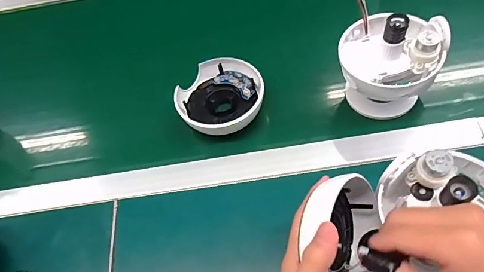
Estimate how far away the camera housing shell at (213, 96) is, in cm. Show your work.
Endpoints: (173, 95), (263, 95)
Actual size ≈ 12.3 cm
Size in pixels = 263 - 173 = 90 px
Focal length ≈ 360 px
Depth = focal length * actual size / size in pixels = 360 * 12.3 / 90 = 49.2 cm
